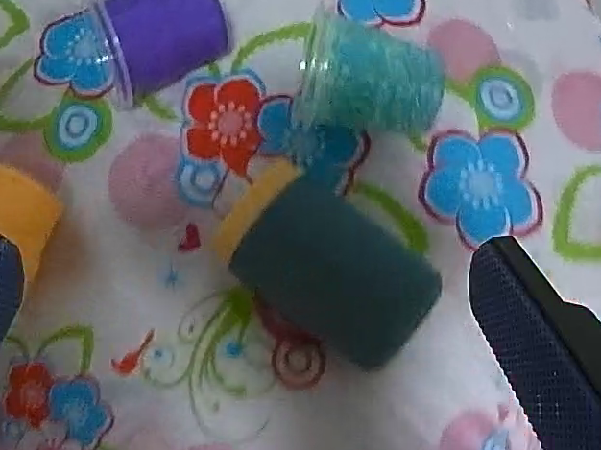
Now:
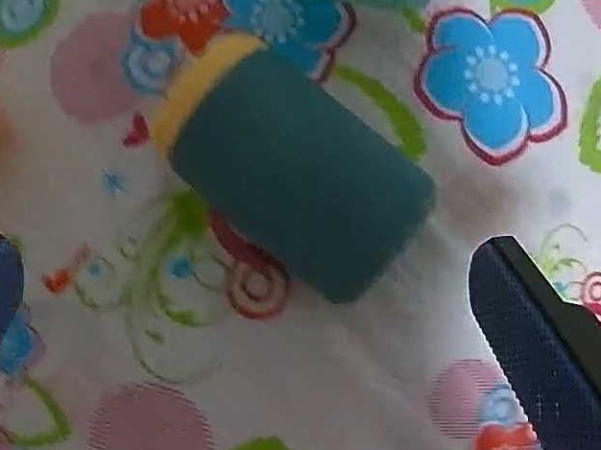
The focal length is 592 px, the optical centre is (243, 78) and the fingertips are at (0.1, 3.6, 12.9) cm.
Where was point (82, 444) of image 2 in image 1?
out of view
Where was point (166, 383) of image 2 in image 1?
[223, 444]
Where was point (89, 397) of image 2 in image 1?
out of view
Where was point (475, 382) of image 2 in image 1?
[475, 430]
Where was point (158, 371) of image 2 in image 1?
[216, 435]
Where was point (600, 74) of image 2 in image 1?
[570, 178]
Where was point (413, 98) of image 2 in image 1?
[418, 207]
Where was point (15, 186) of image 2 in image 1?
[83, 283]
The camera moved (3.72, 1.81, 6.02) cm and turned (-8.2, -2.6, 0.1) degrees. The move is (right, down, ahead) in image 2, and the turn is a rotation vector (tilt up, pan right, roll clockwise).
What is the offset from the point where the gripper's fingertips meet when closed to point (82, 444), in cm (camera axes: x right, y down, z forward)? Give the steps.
Match in image 1: out of view, so can't triangulate
Estimated depth ≈ 22.8 cm
Right of the camera ≈ -7.5 cm
Down from the camera ≈ 16.9 cm
From the fingertips = (right, down, depth) - fingertips = (-7.5, 16.9, 22.8) - (0.1, 3.6, 12.9) = (-7.6, 13.3, 9.9) cm
Would closing now pinch that exact spot? no
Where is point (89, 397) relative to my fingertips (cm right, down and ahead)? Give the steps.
Match in image 1: out of view, so can't triangulate
Estimated depth ≈ 23.7 cm
Right of the camera ≈ -7.1 cm
Down from the camera ≈ 14.7 cm
From the fingertips = (right, down, depth) - fingertips = (-7.1, 14.7, 23.7) - (0.1, 3.6, 12.9) = (-7.2, 11.1, 10.8) cm
Would closing now pinch that exact spot? no
